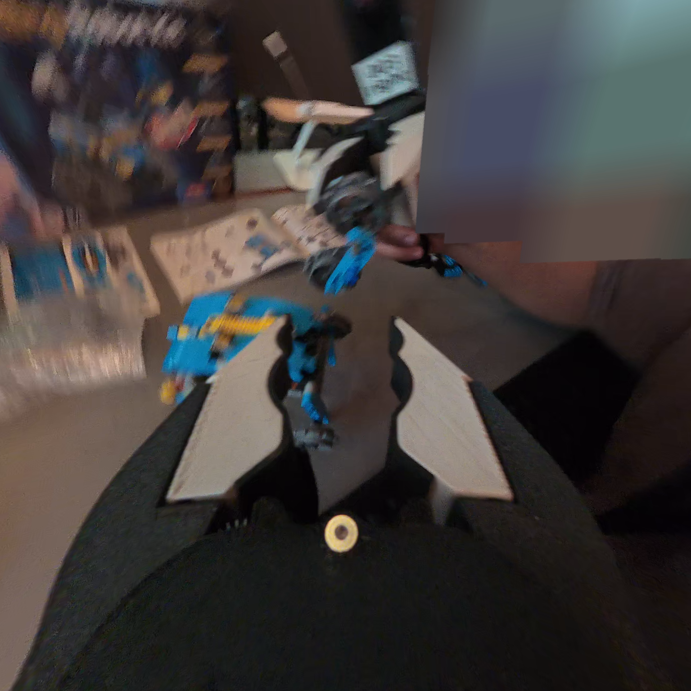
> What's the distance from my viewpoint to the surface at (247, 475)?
approximately 6.5 cm
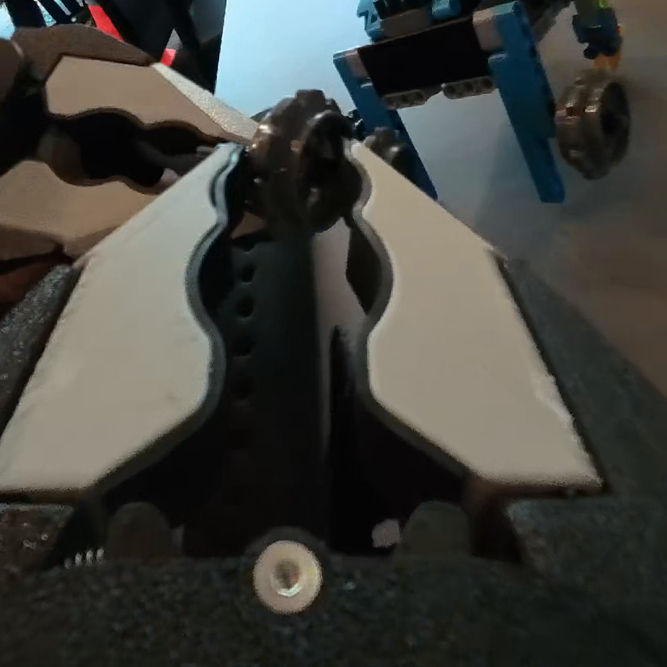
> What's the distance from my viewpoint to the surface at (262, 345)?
approximately 26.6 cm
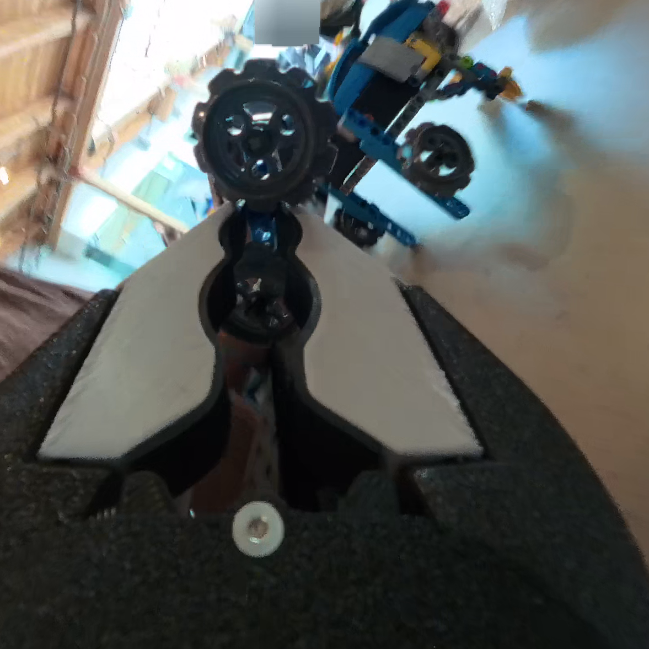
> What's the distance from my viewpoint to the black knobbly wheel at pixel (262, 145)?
approximately 10.9 cm
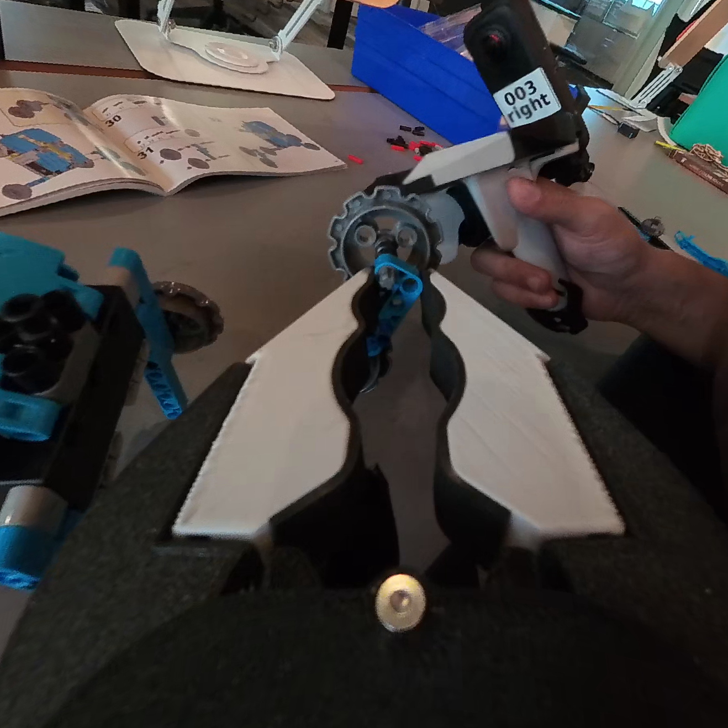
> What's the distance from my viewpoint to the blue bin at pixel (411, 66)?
approximately 55.8 cm
